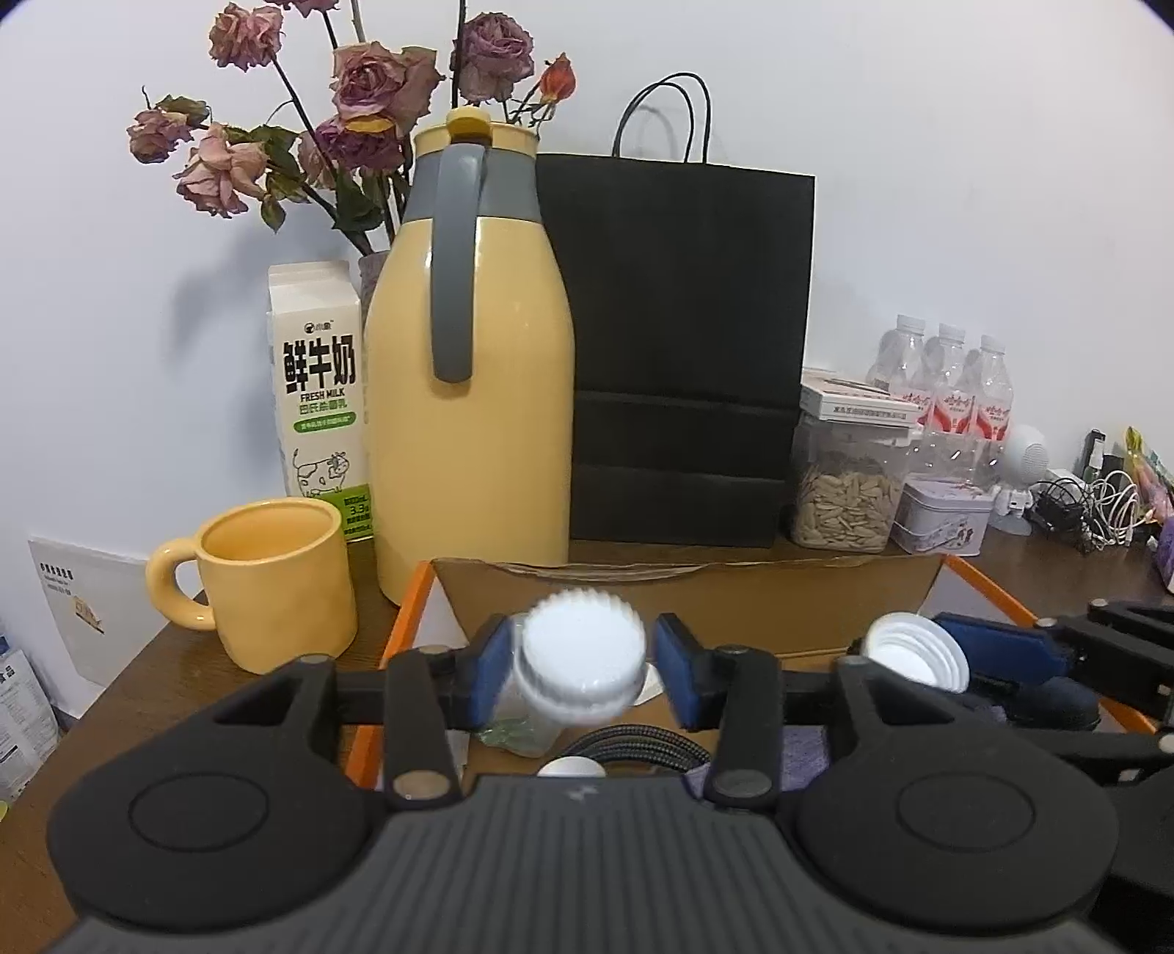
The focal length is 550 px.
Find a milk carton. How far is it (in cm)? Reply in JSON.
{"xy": [320, 396], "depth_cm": 38.4}
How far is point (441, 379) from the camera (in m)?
0.28
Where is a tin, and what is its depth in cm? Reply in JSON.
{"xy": [947, 517], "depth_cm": 44.3}
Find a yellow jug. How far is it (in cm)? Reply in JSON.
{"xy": [470, 440], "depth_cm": 30.1}
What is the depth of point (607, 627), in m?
0.15
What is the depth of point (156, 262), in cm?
49.3
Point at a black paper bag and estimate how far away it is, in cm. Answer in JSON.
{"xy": [683, 352], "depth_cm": 42.9}
